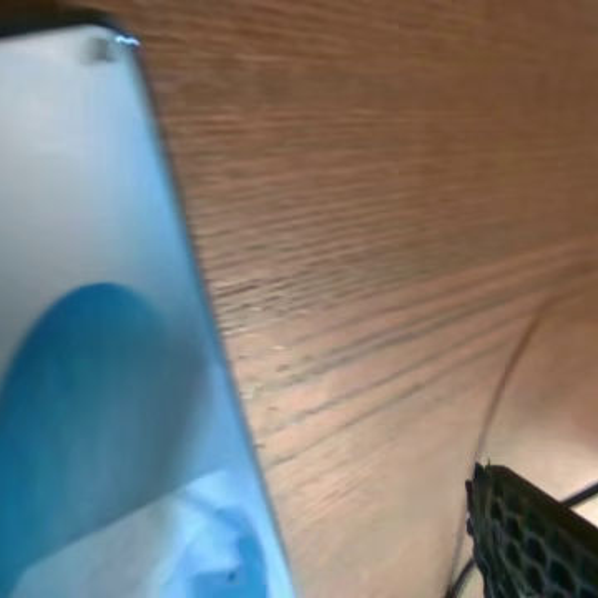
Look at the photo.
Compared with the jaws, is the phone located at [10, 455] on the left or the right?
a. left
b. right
a
